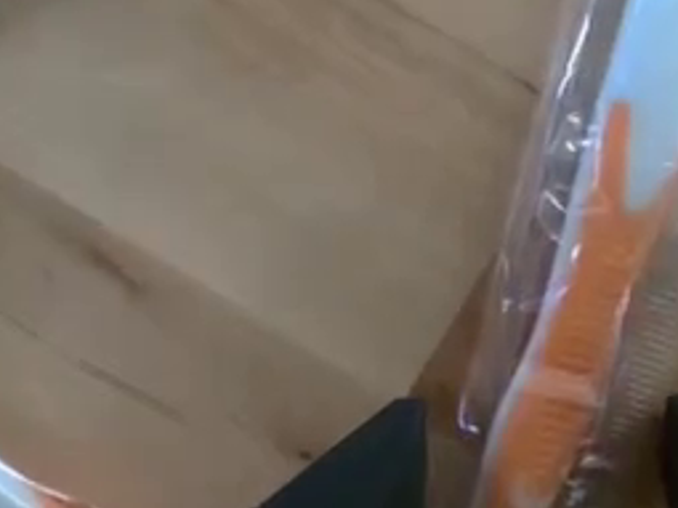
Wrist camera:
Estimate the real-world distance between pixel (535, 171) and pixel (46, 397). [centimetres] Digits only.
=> 6.1
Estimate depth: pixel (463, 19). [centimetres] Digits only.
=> 9.7
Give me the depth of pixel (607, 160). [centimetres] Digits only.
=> 9.3
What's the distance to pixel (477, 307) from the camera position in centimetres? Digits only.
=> 9.7
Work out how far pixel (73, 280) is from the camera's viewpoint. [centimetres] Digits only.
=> 10.4
